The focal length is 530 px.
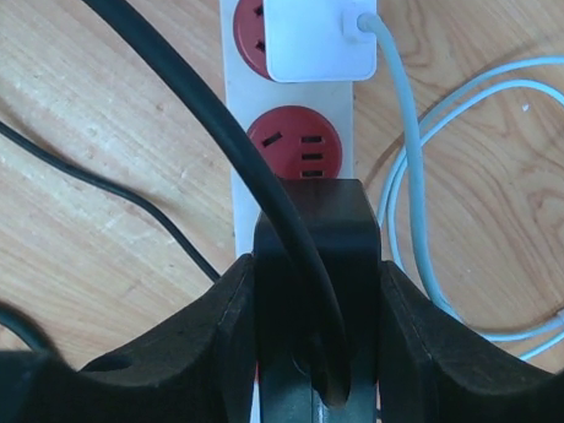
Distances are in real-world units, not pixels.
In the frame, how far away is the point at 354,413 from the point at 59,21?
178mm

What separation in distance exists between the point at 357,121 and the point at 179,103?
0.073 m

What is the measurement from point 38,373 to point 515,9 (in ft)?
0.733

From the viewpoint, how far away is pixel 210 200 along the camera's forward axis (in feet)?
0.751

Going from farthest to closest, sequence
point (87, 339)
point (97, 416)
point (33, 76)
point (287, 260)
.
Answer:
point (87, 339) → point (33, 76) → point (287, 260) → point (97, 416)

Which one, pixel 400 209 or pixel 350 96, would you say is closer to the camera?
pixel 350 96

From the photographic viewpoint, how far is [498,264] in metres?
0.241

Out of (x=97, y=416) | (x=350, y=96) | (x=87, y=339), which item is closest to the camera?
(x=97, y=416)

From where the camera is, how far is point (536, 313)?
249 mm

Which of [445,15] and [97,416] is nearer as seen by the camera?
[97,416]

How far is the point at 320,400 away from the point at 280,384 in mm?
11

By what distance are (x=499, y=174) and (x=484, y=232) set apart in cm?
2.7

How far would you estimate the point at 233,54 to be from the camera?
0.607 feet

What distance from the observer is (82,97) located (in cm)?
21.5

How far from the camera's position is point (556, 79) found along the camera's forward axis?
21.6cm

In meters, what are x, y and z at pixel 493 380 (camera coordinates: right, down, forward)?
(0.028, 0.022, 0.068)

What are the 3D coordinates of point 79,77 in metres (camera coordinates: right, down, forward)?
(-0.079, -0.053, 0.213)

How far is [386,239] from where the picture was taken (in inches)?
9.22

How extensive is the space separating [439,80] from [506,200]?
63 millimetres

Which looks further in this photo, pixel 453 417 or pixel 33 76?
pixel 33 76

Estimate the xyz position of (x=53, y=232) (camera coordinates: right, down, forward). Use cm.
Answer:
(-9.6, 0.9, 23.1)

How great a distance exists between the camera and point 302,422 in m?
0.127

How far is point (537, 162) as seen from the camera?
0.743 ft
